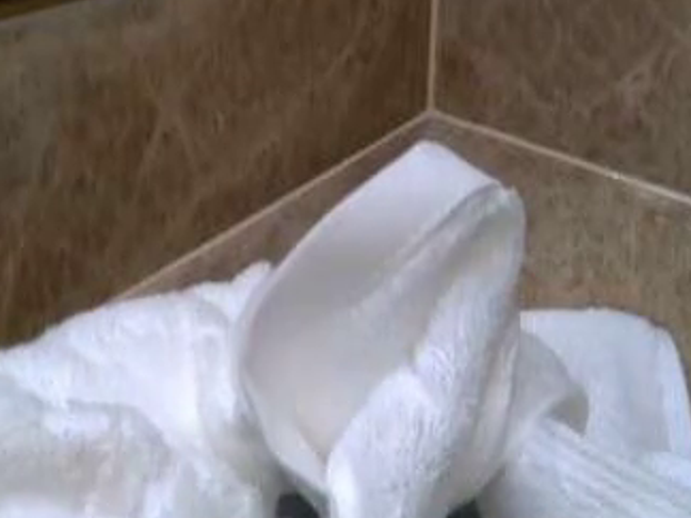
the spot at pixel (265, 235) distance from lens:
442 mm
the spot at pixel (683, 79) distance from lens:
455 mm
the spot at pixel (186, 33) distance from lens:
380 mm
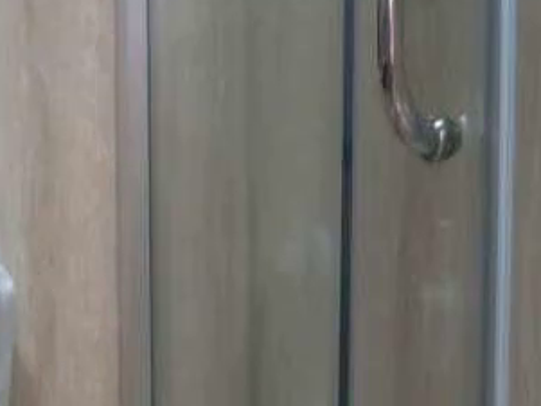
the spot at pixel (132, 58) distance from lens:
657 mm
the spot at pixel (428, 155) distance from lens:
308 mm
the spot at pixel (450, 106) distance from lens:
305 mm
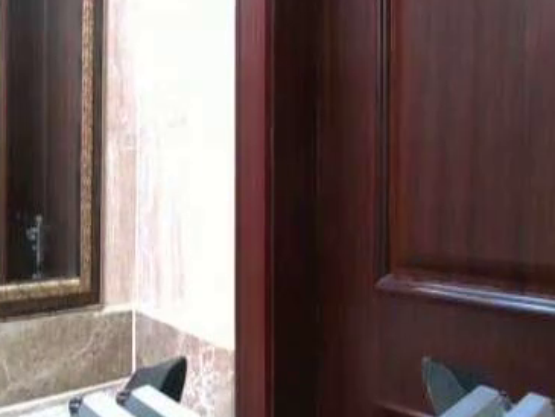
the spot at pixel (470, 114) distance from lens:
647 mm
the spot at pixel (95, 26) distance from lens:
1017 mm
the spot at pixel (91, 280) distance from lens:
1020 mm
